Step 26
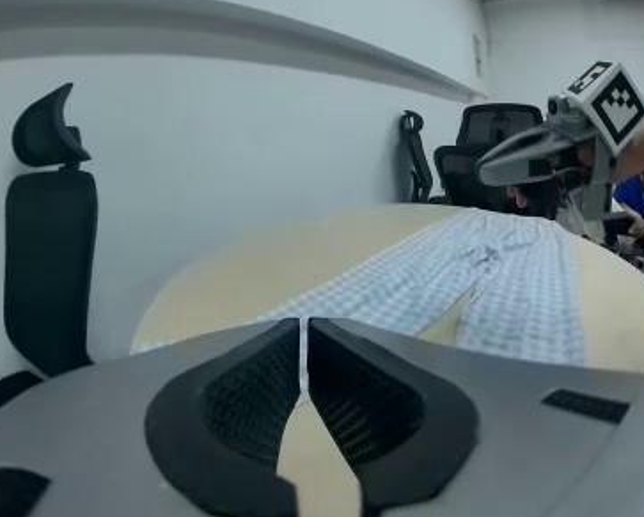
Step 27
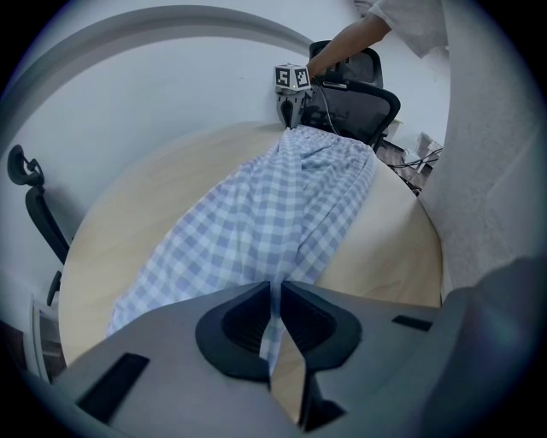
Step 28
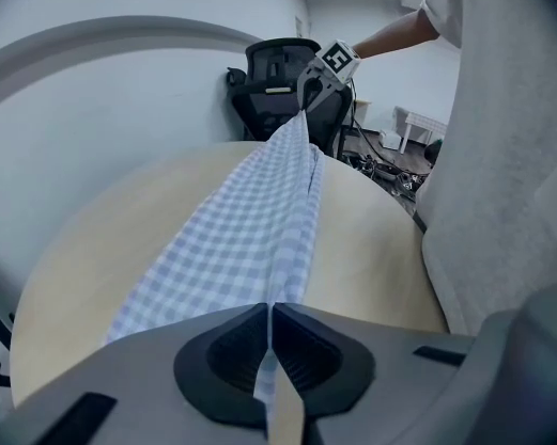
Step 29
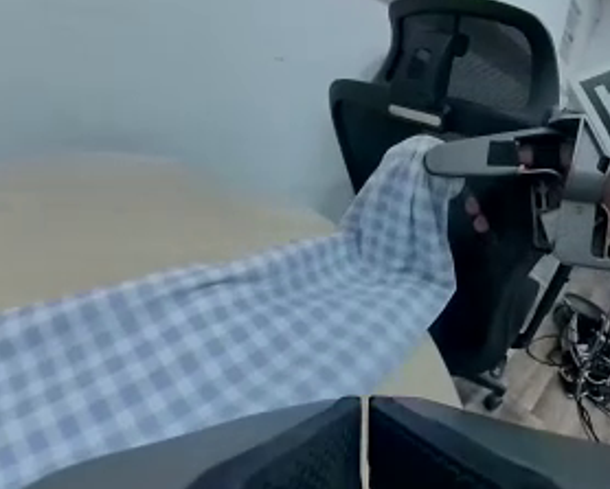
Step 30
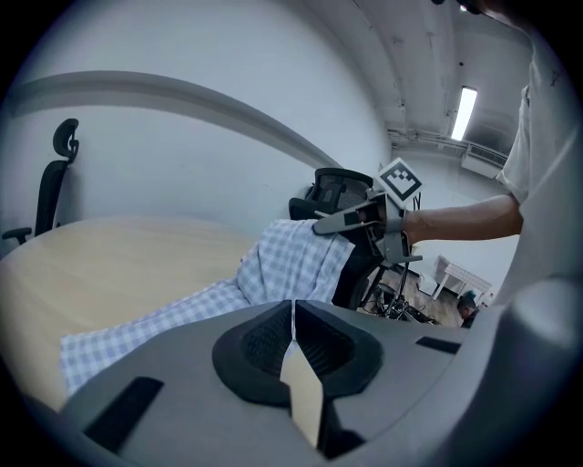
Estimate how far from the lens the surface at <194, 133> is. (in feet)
2.2

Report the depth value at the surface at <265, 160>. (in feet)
3.6

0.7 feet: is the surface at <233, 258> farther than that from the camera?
Yes.

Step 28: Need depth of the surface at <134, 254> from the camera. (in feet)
0.7

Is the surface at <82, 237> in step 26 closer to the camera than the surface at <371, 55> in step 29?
Yes.

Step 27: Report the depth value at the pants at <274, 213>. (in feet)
0.5

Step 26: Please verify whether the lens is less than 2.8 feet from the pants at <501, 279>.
Yes.

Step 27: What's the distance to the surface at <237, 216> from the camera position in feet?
0.5

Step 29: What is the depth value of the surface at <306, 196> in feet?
4.9

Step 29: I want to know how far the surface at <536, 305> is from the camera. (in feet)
2.8

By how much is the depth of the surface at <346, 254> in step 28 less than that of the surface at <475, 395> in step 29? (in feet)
2.8

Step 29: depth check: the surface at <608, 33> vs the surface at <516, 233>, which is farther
surface at <608, 33>

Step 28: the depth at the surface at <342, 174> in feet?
1.2

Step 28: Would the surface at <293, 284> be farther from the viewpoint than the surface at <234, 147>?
No.

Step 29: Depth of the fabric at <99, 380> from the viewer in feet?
0.6

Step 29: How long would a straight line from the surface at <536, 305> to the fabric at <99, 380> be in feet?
3.4

